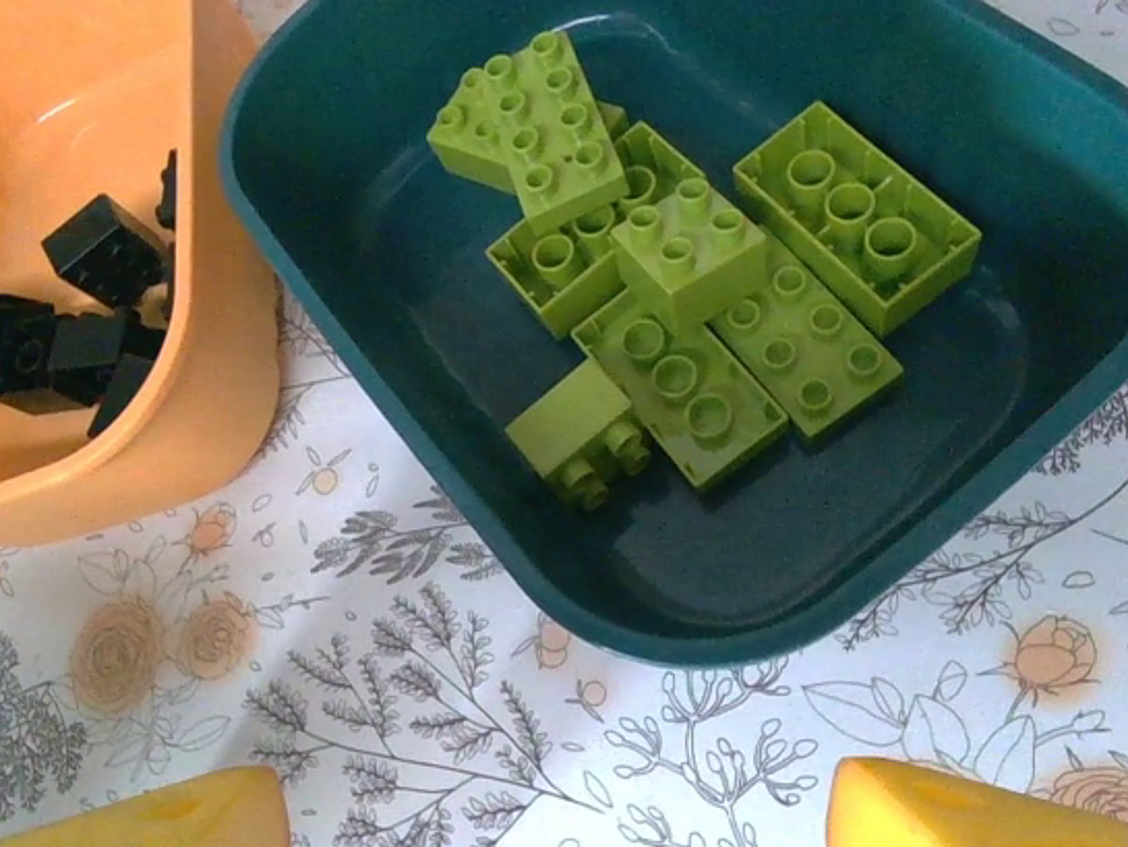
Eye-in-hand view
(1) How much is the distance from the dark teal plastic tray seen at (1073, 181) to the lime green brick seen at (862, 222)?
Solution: Roughly 50 millimetres.
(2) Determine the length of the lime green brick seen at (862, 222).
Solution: It's about 66 millimetres long.
